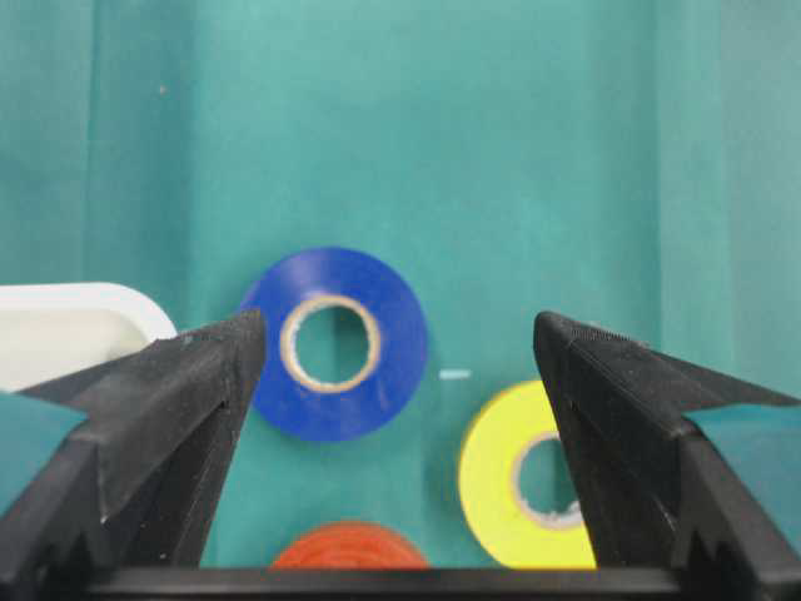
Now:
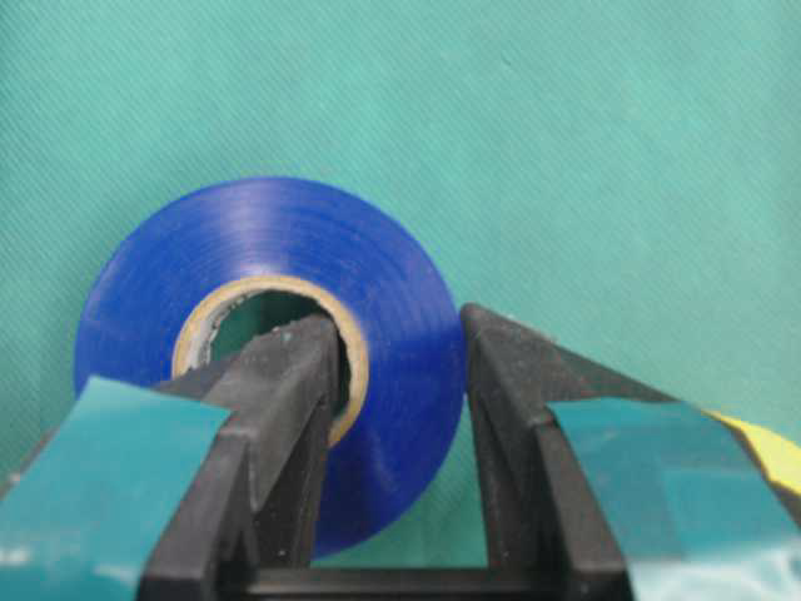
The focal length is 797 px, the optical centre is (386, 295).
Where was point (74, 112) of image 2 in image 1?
[221, 215]
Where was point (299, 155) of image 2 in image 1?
[342, 236]
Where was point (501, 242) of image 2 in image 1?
[452, 281]
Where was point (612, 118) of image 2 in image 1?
[511, 213]
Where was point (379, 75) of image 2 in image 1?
[385, 193]
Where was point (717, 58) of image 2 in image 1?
[567, 179]
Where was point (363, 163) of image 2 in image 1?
[377, 240]
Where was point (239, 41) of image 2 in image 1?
[309, 176]
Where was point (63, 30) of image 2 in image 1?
[214, 172]
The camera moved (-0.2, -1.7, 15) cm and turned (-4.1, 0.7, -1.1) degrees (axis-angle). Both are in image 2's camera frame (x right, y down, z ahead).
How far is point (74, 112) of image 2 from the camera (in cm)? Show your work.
Same point in image 1: (221, 215)
Lens distortion: small
Corrected for the turn = (221, 215) rotated by (4.1, -0.7, 1.1) degrees = (211, 153)
Shift in x = 211 − 74 = 137 px
Pixels from centre = 211 − 386 = -175 px
Depth = (focal length × move right − pixels from centre × move ahead) ÷ shift = (797 × (-0.2) − (-175) × 15) ÷ 137 = (-159.4 − (-2625)) ÷ 137 = 2465.6 ÷ 137 = 18.0 cm
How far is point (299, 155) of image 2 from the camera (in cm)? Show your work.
Same point in image 1: (342, 236)
Lens distortion: small
Corrected for the turn = (342, 236) rotated by (4.1, -0.7, 1.1) degrees = (334, 177)
Shift in x = 334 − 299 = 35 px
Pixels from centre = 334 − 386 = -52 px
Depth = (focal length × move right − pixels from centre × move ahead) ÷ shift = (797 × (-0.2) − (-52) × 15) ÷ 35 = (-159.4 − (-780)) ÷ 35 = 620.6 ÷ 35 = 17.7 cm
